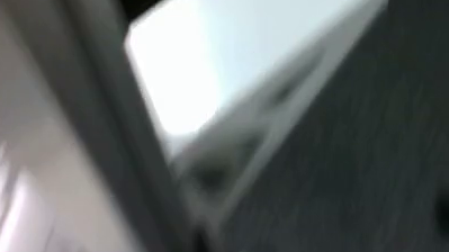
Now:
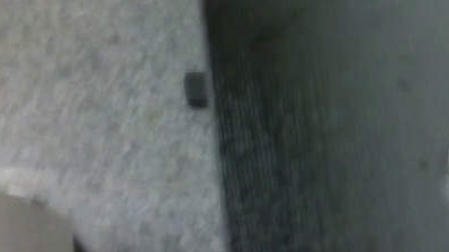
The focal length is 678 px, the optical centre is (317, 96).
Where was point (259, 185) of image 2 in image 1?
out of view
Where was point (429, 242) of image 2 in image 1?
out of view
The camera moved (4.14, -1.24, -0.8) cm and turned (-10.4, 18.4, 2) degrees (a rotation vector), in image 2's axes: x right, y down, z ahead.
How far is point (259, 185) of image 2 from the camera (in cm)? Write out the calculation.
In image 1: out of view, so can't triangulate
Estimated depth: about 40.4 cm
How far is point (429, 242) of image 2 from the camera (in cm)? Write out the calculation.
In image 1: out of view, so can't triangulate
Estimated depth: about 41.7 cm
